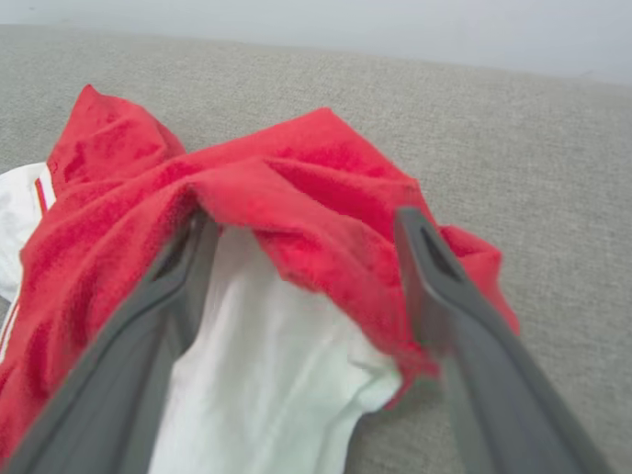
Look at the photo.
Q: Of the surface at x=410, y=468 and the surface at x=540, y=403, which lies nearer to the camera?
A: the surface at x=540, y=403
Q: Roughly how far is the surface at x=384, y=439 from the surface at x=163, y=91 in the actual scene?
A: 10.7 in
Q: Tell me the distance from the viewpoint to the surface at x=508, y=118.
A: 10.6 in
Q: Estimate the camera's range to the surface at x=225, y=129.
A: 11.0 in
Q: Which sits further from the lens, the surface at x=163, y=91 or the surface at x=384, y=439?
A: the surface at x=163, y=91
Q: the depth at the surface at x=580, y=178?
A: 9.1 in
